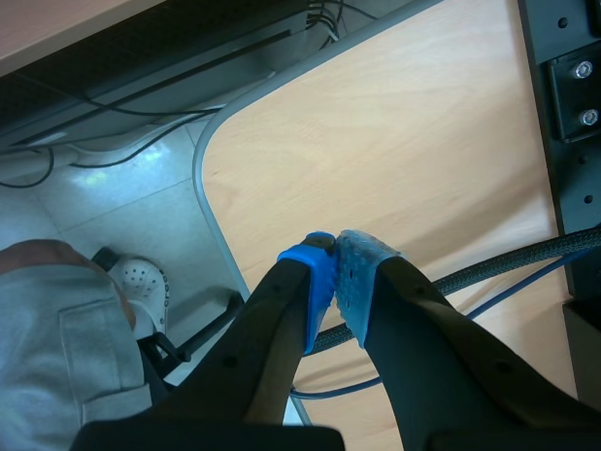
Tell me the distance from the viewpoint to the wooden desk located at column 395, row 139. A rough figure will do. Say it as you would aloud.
Ten inches
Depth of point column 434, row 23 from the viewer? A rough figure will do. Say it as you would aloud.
Nine inches
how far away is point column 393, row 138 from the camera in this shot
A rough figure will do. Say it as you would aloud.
Ten inches
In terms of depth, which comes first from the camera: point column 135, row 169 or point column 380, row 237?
Point column 380, row 237
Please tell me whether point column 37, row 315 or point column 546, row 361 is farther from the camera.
Point column 37, row 315
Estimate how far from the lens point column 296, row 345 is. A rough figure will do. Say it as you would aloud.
Four inches
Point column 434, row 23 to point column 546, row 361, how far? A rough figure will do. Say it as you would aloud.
Eleven inches
